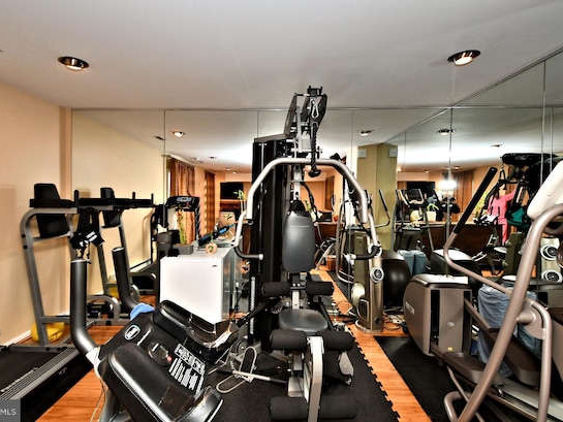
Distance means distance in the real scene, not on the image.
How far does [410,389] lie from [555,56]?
8.96 feet

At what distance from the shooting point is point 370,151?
3.97m

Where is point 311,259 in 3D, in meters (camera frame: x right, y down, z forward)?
(0.21, 0.34, 1.89)

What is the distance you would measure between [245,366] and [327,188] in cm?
410

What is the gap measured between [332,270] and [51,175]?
15.0 feet

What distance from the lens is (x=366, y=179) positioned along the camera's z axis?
3900 mm

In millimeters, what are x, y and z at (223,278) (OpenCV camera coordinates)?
(-579, 671, 2673)

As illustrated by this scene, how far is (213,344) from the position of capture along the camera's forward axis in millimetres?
994

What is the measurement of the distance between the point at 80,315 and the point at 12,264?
2.63 m

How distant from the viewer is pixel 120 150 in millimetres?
3643

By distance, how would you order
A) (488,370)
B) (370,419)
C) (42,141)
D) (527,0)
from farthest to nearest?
(42,141)
(370,419)
(527,0)
(488,370)

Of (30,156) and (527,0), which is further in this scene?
(30,156)

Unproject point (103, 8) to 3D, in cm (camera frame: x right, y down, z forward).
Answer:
(-98, -112, 148)

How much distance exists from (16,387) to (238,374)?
5.00ft

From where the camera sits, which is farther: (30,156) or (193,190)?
(193,190)

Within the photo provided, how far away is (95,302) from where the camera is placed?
338 centimetres

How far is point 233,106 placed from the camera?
307cm

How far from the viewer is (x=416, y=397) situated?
1.97 metres

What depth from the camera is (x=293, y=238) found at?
6.09 feet

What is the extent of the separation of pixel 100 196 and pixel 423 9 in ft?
12.3

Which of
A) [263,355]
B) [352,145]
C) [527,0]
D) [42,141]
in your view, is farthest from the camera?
[352,145]

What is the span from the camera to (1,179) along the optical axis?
8.09ft

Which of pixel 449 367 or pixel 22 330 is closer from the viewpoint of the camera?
pixel 449 367
